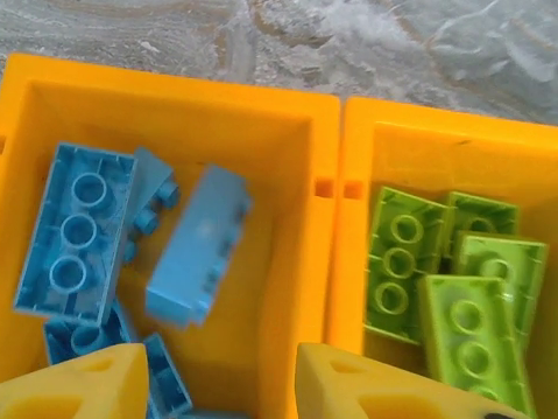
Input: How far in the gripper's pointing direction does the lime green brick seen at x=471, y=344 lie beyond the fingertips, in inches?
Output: Around 2.5 in to go.
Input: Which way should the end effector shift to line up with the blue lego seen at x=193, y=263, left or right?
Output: Should be left.
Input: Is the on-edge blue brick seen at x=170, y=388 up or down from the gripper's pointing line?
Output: Move down.
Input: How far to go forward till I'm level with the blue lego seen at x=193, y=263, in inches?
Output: Looks like 3.2 in.
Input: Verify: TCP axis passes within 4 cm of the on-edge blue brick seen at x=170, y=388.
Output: no
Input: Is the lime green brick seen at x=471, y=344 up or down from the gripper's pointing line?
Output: You'd move down.
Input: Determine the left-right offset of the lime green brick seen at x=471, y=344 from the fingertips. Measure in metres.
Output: From here, 0.096 m right.
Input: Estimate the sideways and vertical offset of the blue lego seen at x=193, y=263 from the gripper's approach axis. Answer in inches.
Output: Move the gripper 0.4 in left and 1.1 in down.
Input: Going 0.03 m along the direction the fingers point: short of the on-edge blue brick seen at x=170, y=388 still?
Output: yes
